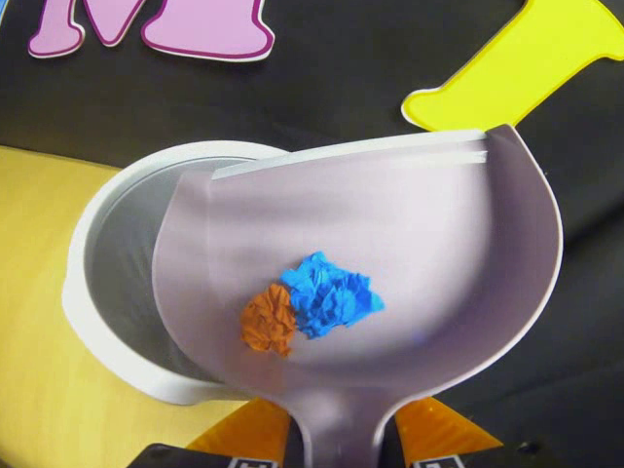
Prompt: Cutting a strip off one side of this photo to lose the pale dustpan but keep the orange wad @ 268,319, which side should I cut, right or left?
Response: right

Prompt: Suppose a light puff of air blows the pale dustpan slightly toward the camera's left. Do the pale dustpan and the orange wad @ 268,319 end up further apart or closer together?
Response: closer together

